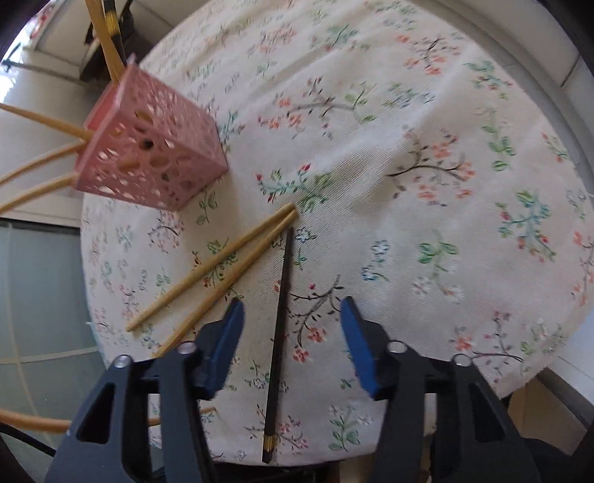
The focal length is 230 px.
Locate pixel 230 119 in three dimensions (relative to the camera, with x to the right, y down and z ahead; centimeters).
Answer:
(-5.5, -10.2, 16.9)

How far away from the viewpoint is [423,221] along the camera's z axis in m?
0.114

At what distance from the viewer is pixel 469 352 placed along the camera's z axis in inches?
3.69

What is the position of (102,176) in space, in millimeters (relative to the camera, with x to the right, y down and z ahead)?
(-119, -41, 100)

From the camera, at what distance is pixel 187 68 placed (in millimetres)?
204

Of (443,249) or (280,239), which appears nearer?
(443,249)

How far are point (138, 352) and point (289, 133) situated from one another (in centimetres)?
27.7

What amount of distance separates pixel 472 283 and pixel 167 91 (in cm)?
23.1

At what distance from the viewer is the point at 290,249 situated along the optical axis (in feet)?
0.460

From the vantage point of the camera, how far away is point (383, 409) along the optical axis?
108 mm

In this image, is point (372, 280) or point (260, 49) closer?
point (372, 280)

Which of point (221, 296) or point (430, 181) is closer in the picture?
point (430, 181)

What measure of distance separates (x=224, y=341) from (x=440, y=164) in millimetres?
143

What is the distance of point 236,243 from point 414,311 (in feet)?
0.389

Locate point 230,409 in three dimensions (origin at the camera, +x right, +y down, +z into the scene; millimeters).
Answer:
(-55, 140, 149)

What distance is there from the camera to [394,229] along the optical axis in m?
0.120

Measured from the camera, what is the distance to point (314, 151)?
0.139m

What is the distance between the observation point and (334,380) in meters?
0.122

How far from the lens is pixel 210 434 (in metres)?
0.156

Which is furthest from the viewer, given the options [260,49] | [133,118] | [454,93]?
[260,49]

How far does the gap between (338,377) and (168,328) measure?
0.507 ft

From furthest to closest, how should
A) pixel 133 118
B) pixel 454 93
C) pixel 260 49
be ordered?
pixel 260 49, pixel 454 93, pixel 133 118

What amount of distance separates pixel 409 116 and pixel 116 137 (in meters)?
0.170
